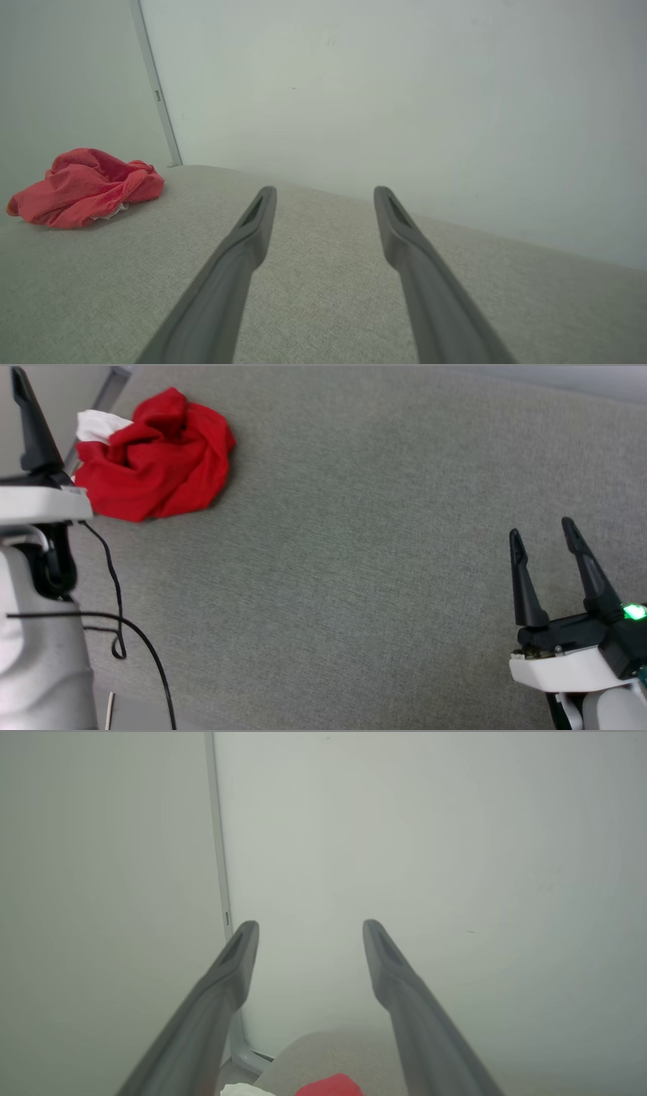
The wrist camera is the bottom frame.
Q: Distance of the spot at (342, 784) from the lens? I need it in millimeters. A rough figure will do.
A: 560 millimetres
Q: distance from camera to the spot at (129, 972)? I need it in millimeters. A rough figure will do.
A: 540 millimetres
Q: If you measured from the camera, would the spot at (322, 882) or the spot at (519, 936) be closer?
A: The spot at (519, 936)
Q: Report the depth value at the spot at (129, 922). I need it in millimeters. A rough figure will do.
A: 531 millimetres
